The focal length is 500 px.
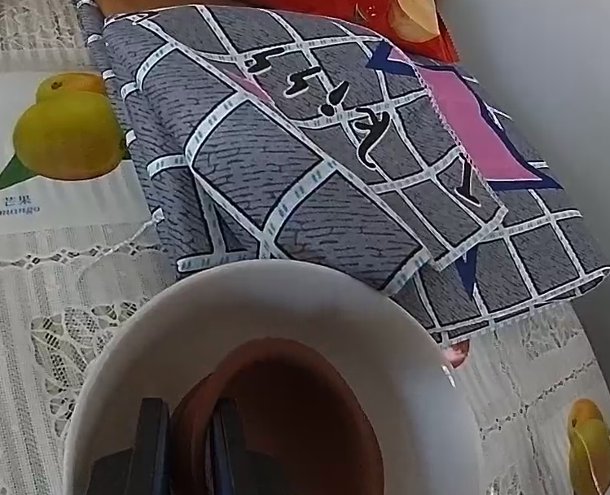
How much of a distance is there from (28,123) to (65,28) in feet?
0.294

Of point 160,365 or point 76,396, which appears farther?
point 76,396

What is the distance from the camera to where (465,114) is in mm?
294

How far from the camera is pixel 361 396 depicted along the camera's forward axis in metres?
0.155

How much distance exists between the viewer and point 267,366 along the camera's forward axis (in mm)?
130

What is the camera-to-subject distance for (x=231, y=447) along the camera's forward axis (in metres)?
0.094

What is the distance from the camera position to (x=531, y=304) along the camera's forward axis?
253mm

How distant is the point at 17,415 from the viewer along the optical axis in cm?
13.6

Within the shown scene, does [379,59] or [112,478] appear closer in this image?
[112,478]

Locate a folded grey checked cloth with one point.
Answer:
(326, 153)

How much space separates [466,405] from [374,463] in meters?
0.036

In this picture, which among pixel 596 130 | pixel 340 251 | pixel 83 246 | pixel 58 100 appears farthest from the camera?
pixel 596 130

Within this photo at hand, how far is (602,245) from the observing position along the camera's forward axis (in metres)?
0.412

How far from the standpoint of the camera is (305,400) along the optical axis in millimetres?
136

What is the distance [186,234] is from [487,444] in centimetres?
17.2

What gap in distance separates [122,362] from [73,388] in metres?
0.058

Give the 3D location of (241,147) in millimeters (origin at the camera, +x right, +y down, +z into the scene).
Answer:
(-21, -34, 167)

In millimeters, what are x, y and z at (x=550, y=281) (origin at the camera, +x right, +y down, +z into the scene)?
(141, 16, 259)
